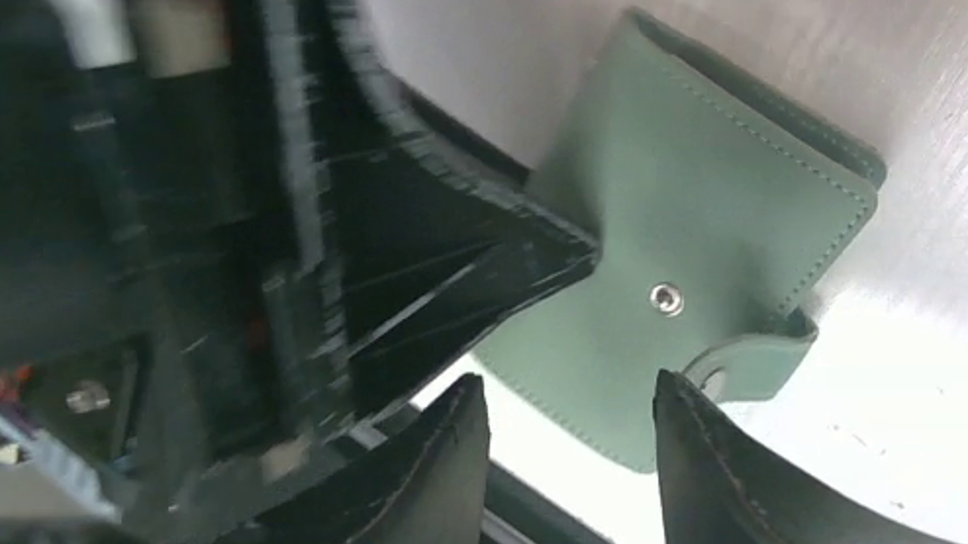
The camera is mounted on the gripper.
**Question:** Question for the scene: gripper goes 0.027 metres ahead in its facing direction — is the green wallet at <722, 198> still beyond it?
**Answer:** yep

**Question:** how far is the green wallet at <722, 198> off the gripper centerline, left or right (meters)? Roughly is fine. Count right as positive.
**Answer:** 0.03

